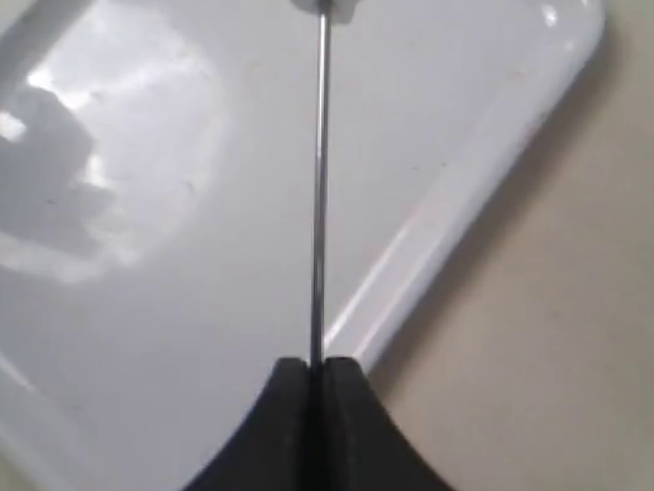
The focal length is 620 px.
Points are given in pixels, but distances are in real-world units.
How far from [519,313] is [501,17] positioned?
113mm

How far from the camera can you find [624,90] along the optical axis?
0.227 metres

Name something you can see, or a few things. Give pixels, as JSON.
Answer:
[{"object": "metal skewer", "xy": [319, 187]}]

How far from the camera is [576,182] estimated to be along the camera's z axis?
0.716 feet

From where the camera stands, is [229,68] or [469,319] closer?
[469,319]

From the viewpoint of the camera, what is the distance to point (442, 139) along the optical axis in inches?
8.83

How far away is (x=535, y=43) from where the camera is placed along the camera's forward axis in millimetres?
233

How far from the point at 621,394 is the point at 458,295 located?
5.7cm

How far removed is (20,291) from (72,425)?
0.054m

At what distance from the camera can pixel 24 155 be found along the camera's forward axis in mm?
244

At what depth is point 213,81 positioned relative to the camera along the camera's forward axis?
0.794ft

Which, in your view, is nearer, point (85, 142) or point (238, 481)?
point (238, 481)

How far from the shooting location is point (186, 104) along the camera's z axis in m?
0.241

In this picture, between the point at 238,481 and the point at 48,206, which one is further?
the point at 48,206

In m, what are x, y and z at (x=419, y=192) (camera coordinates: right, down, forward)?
(0.033, -0.019, 0.220)

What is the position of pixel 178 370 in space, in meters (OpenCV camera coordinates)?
(-0.051, 0.043, 0.214)

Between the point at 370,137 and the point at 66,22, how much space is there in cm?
13.8

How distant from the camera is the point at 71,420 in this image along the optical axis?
8.44 inches
